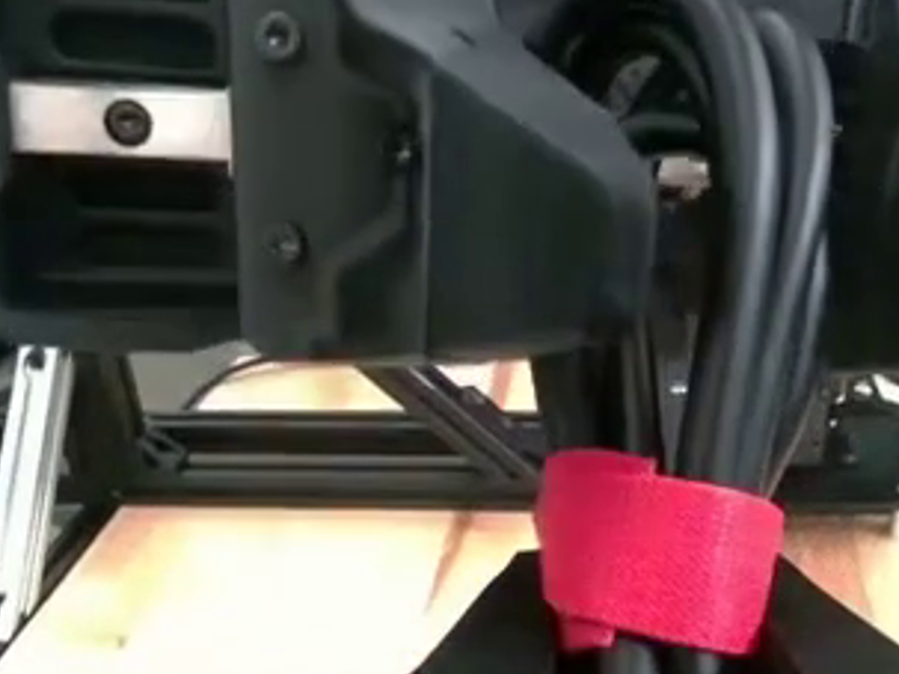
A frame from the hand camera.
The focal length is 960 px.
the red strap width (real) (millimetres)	14
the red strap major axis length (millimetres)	20
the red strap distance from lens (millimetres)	80
